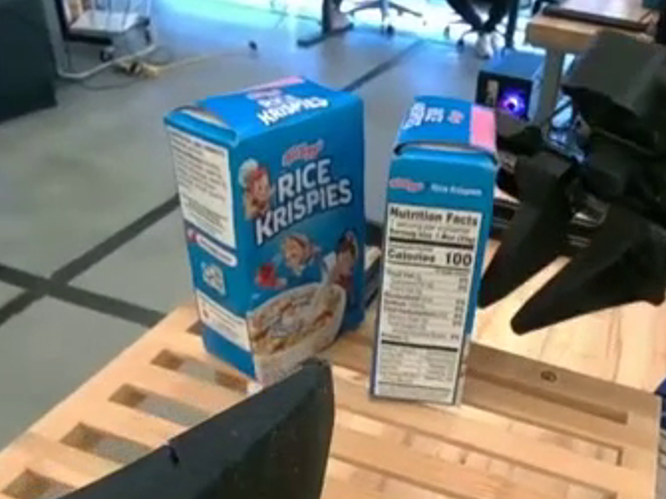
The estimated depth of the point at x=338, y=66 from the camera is 12.8 ft.
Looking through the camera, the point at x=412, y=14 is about 13.5 ft away.
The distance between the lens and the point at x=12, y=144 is 10.1 ft.
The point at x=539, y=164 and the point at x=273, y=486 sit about 1.0 ft from each other.
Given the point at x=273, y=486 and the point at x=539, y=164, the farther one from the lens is the point at x=539, y=164.
